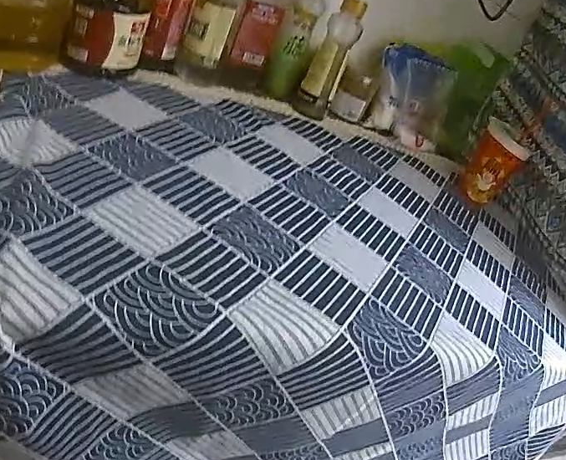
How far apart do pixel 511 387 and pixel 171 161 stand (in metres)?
0.47

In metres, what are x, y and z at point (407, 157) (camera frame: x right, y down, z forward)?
(0.209, -0.125, 0.839)

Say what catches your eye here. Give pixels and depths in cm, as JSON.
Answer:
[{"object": "straw", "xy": [535, 123], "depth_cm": 83.0}, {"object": "blue checked cloth", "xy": [216, 287], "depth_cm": 40.9}]

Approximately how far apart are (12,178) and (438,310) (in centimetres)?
43.9

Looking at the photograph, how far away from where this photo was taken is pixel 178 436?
0.48 m

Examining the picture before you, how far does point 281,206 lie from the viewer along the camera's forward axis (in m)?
0.55

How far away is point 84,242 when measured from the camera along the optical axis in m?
0.39

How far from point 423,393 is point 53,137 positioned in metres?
0.46

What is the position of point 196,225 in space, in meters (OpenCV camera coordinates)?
(-0.077, -0.004, 0.461)

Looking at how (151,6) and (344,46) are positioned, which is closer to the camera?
(151,6)

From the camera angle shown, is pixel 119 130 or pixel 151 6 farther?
pixel 151 6

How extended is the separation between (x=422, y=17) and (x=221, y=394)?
0.71 metres

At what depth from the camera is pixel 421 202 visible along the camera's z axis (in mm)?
725

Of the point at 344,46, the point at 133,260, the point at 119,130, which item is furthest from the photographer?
the point at 344,46

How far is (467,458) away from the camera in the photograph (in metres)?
0.71

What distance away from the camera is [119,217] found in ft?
1.40

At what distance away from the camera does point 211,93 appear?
0.71 m

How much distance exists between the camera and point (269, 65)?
0.77 meters
